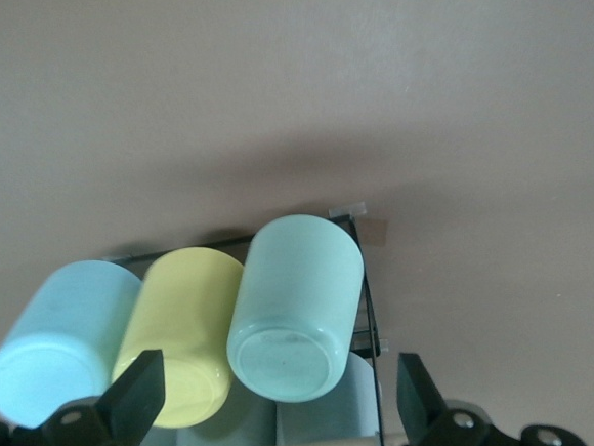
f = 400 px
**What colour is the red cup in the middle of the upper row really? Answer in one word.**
Yellow

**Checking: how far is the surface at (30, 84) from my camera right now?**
32.3 cm

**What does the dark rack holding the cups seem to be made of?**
It seems to be made of black metal wire.

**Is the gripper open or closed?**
The gripper is open, with its two black fingers spread well apart.

